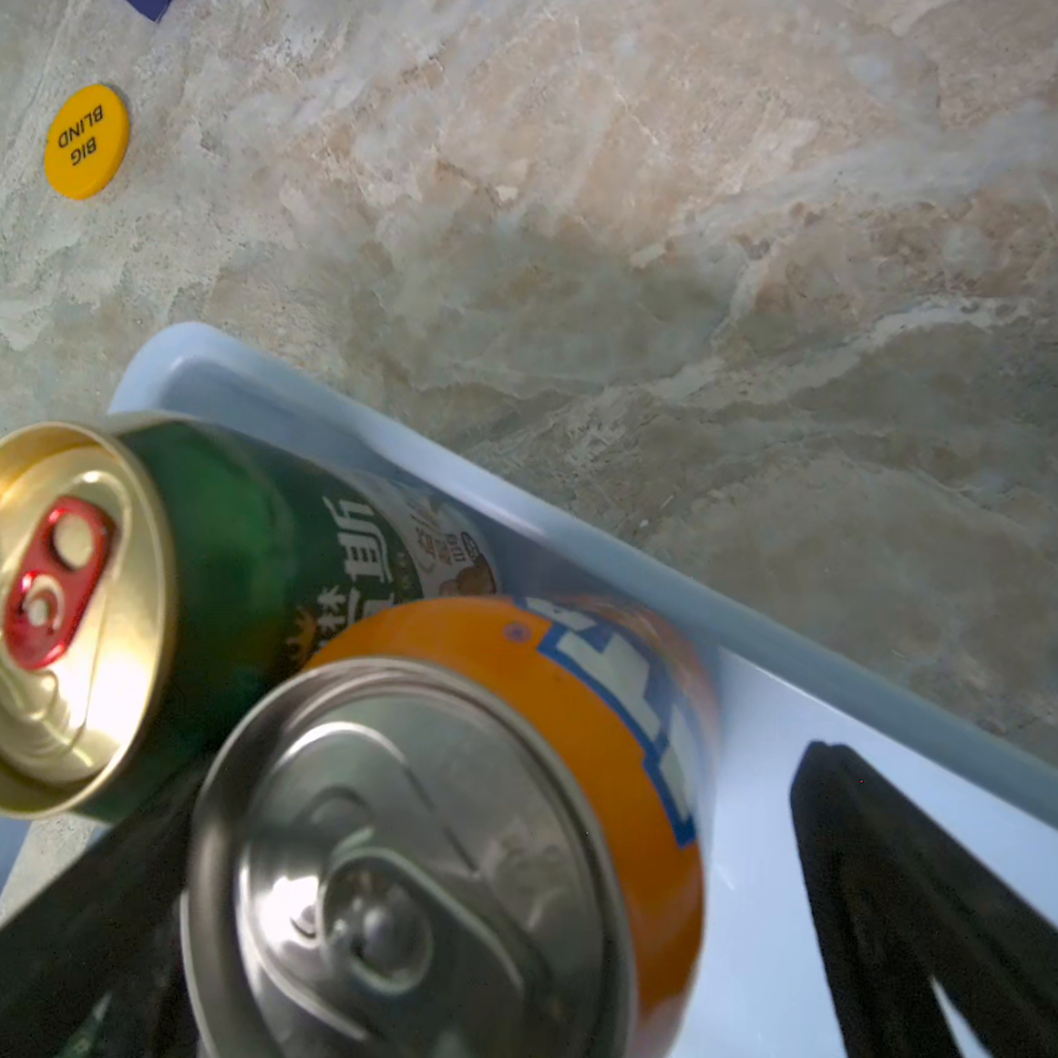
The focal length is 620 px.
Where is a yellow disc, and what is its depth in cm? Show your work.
Pixel: (91, 128)
Edges: (61, 193), (112, 90)
Size in the image = sqrt((112 - 61)^2 + (193 - 90)^2) = 115 px
Actual size: about 5.1 cm
Depth = focal length * actual size / size in the image = 620 * 5.1 / 115 = 27.5 cm
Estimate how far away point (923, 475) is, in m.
0.154
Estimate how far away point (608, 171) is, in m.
0.195
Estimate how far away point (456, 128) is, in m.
0.218
